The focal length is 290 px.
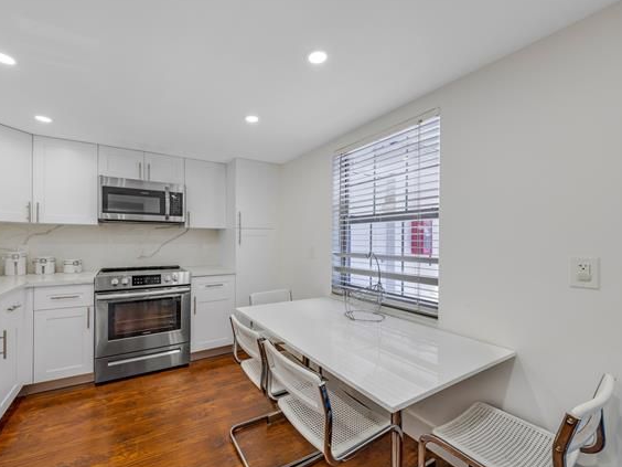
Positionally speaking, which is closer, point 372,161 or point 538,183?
point 538,183

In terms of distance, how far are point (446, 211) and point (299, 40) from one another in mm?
1265

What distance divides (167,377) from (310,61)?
2826 millimetres

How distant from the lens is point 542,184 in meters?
1.50

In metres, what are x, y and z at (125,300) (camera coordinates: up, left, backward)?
(-0.62, 1.73, -2.51)

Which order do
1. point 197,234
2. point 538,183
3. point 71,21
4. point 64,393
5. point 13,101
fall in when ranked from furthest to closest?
point 197,234 > point 64,393 > point 13,101 > point 538,183 > point 71,21

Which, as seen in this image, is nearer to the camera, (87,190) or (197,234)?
(87,190)

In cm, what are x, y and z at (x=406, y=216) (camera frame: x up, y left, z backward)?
(11, -66, -217)

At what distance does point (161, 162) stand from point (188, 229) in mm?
839

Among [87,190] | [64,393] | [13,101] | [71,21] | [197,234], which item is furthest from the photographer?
[197,234]

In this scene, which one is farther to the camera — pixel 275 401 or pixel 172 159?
pixel 172 159

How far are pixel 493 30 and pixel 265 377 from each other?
6.52 feet

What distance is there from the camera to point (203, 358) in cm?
302

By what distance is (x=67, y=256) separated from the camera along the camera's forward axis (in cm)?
279

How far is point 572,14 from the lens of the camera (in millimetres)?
1378

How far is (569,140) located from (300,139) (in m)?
1.89

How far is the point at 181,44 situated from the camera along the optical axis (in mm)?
1398

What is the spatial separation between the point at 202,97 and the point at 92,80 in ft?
2.07

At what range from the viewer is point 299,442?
1841 millimetres

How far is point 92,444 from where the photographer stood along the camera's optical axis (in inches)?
66.0

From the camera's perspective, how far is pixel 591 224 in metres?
1.35

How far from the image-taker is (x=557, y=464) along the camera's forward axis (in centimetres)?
98

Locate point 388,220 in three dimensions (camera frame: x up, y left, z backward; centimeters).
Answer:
(10, -56, -230)
